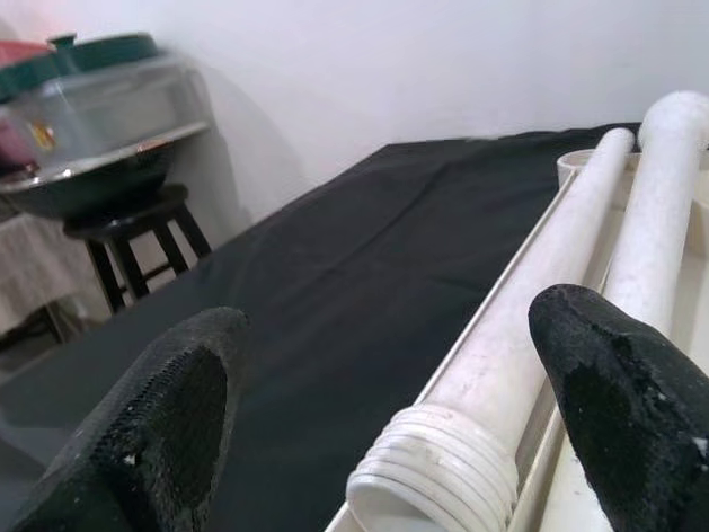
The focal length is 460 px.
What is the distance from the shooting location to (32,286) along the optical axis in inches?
44.47

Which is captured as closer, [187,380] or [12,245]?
[187,380]

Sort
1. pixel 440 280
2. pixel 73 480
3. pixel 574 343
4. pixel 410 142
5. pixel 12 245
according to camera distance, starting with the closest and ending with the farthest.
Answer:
pixel 73 480 < pixel 574 343 < pixel 440 280 < pixel 410 142 < pixel 12 245

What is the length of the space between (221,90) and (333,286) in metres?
0.693

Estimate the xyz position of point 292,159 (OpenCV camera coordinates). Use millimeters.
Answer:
(-126, -218, 926)

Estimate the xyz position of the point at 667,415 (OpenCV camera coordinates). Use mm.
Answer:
(42, 20, 61)

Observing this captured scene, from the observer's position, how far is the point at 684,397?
6.1 centimetres

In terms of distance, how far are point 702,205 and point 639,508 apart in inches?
11.12

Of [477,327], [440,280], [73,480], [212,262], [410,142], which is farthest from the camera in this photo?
[410,142]

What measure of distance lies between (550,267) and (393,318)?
129mm

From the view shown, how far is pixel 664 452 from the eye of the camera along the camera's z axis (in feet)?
0.201

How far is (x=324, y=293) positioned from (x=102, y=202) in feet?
2.441

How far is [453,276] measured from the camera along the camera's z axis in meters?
0.370

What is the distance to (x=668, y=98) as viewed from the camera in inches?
14.80

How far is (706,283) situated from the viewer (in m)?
0.267

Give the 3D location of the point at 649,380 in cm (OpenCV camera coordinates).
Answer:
(4.2, 1.6, 6.5)

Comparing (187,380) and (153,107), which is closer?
(187,380)

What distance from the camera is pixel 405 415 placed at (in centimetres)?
16.1

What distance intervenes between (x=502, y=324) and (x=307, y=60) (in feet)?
2.385

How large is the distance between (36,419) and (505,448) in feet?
1.138

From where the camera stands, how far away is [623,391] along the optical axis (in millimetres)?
68

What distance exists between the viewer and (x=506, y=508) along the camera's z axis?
13.7cm

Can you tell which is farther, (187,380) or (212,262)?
(212,262)
